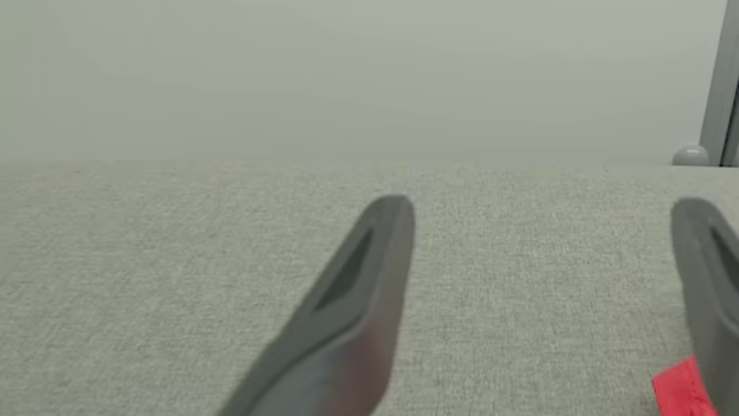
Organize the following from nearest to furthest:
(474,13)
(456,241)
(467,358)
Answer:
(467,358) < (456,241) < (474,13)

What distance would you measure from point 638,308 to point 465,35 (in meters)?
0.448

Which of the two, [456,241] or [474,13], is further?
[474,13]

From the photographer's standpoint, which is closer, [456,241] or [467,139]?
[456,241]

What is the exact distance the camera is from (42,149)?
2.686ft

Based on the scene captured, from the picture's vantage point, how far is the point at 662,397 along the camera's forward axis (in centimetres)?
20.7

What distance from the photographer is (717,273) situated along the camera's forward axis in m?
0.080

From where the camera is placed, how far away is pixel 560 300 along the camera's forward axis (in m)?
0.286

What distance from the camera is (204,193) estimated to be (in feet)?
1.348

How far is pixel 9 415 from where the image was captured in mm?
271

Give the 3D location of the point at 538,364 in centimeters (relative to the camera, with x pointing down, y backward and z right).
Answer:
(6.0, -25.3, 6.3)

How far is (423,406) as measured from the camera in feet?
0.801

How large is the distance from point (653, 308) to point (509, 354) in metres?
0.068

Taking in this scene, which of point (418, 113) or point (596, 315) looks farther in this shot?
point (418, 113)

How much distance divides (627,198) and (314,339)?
0.320m

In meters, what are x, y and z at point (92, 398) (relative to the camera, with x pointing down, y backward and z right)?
(0.066, -0.272, -0.093)

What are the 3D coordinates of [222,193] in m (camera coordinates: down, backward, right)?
(-0.009, -0.409, -0.078)

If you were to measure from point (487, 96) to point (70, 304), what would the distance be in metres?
0.469

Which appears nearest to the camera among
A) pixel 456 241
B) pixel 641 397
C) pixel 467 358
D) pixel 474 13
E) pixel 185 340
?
pixel 641 397

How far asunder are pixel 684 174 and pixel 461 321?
0.660 feet

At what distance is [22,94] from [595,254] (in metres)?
0.673

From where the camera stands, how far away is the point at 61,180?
443 mm

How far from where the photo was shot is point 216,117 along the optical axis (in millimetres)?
766
